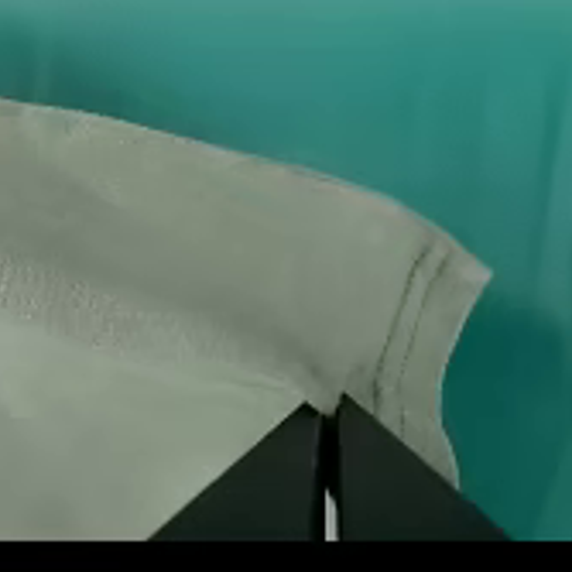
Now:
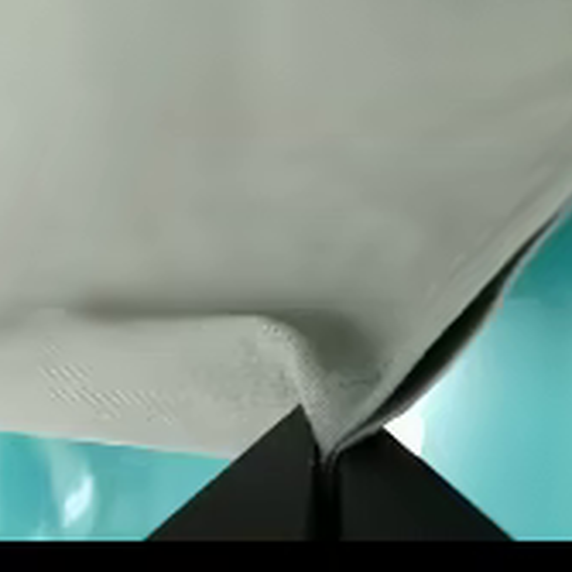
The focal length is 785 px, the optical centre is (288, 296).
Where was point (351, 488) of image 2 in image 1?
on the gripper
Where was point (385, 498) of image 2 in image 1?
on the gripper
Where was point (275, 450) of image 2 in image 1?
on the gripper
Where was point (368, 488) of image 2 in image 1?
on the gripper
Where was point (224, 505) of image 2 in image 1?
on the gripper
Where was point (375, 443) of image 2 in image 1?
on the gripper
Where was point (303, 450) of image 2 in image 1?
on the gripper
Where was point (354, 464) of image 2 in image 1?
on the gripper
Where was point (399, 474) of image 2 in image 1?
on the gripper
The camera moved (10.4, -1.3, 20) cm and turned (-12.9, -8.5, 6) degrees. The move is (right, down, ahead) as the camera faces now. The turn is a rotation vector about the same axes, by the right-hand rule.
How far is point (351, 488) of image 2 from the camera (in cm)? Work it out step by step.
Match in image 1: it moves with the camera, so can't triangulate
Estimated depth ~ 12.2 cm
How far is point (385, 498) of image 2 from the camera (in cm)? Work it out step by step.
Match in image 1: it moves with the camera, so can't triangulate
Estimated depth ~ 11.6 cm
